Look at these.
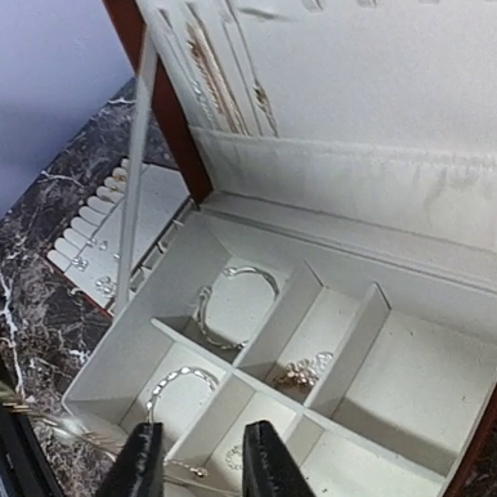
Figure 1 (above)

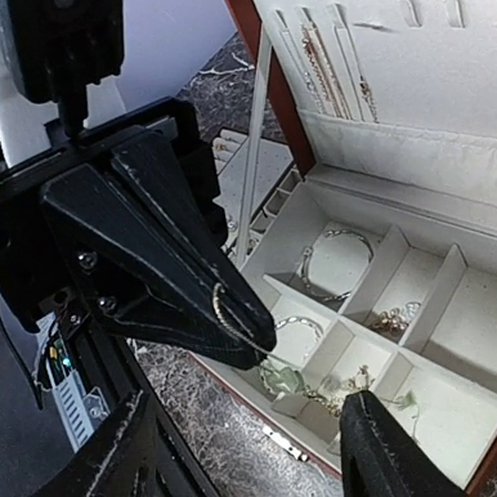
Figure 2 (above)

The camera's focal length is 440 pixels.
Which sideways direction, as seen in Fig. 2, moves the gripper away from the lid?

Left.

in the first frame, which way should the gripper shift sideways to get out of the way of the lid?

Left.

